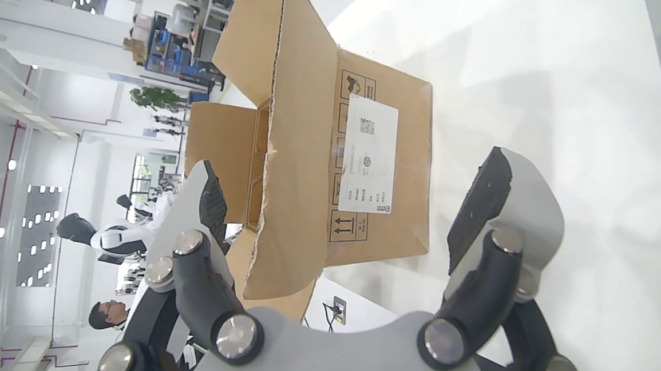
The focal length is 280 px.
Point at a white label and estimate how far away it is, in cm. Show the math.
Pixel: (371, 133)
Edges: (364, 211), (375, 102)
Span in pixels = sqrt((375 - 364)^2 + (211 - 102)^2) = 110 px
Real span ≈ 12.5 cm
Depth = focal length * real span / span in pixels = 280 * 12.5 / 110 = 31.8 cm
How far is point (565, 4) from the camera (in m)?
0.252
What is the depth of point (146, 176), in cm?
586.3
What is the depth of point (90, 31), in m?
4.464
